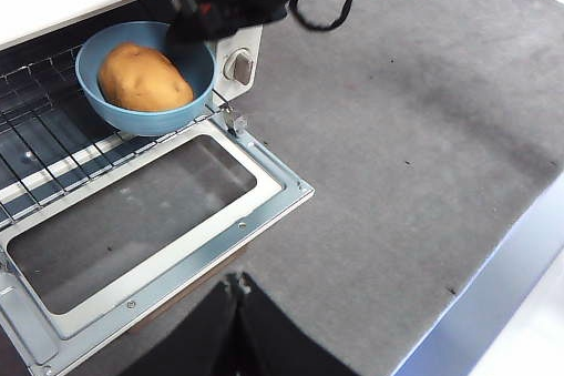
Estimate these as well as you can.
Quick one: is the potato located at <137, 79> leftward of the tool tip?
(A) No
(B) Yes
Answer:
(B) Yes
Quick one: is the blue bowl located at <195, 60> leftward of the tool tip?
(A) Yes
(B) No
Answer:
(A) Yes
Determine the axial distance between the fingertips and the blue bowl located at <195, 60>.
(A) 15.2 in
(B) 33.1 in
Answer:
(A) 15.2 in
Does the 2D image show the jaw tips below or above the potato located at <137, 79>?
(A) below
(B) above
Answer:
(A) below
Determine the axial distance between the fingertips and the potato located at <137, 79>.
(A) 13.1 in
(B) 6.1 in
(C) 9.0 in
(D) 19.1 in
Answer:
(A) 13.1 in
